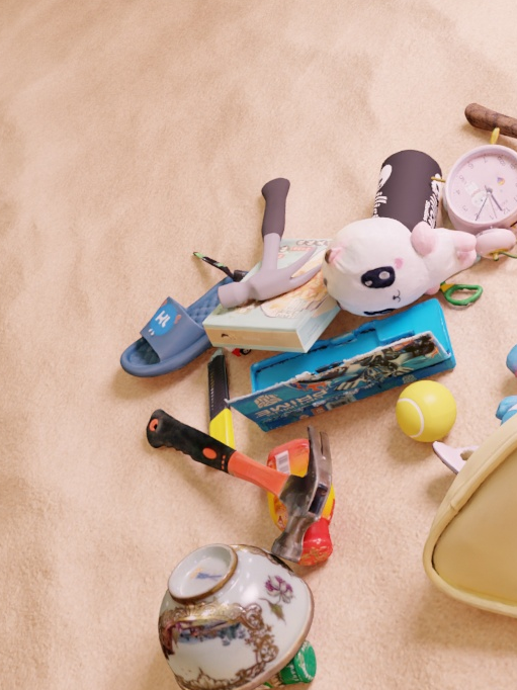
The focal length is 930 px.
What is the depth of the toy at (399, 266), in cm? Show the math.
Endpoints: (326, 287), (476, 236)
Physical span ~ 18.1 cm
Span in pixels = sqrt((476 - 326)**2 + (287 - 236)**2) = 158 px
Depth = focal length * physical span / span in pixels = 930 * 18.1 / 158 = 106.5 cm
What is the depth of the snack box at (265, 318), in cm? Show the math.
Endpoints: (326, 240), (220, 347)
Physical span ~ 18.7 cm
Span in pixels = sqrt((326 - 220)**2 + (347 - 240)**2) = 151 px
Depth = focal length * physical span / span in pixels = 930 * 18.7 / 151 = 115.2 cm
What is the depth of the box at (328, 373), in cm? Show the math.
Endpoints: (233, 409), (448, 332)
Physical span ~ 25.8 cm
Span in pixels = sqrt((448 - 233)**2 + (409 - 332)**2) = 228 px
Depth = focal length * physical span / span in pixels = 930 * 25.8 / 228 = 105.2 cm
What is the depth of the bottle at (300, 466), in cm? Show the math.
Endpoints: (294, 439), (308, 567)
Physical span ~ 13.9 cm
Span in pixels = sqrt((308 - 294)**2 + (567 - 439)**2) = 129 px
Depth = focal length * physical span / span in pixels = 930 * 13.9 / 129 = 100.2 cm
